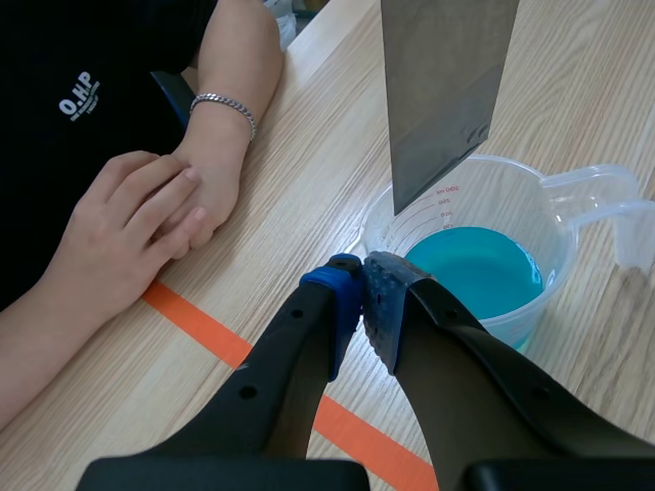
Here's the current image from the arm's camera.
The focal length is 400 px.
Ranking the blue liquid at 473,268 and the spot at pixel 292,246 by distance from the camera, which comes out farther?
spot at pixel 292,246
Estimate how far the blue liquid at 473,268 lies from the spot at pixel 501,199 in the physical scene. Measure in centimetres. No need to be exact. Leave out the unit.
5
What distance is there between the spot at pixel 322,130 and the spot at pixel 259,267? Measure in centimetres. No need to be exact. Leave out the unit.
15
How far back from the lens is the spot at pixel 343,206? Measure in centimetres. No need to be exact. Leave out the unit.
32
